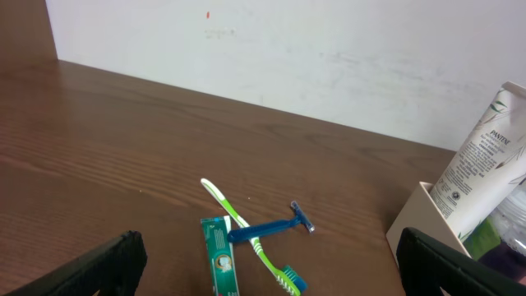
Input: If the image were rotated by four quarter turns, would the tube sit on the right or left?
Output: right
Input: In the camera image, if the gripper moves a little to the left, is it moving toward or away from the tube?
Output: away from
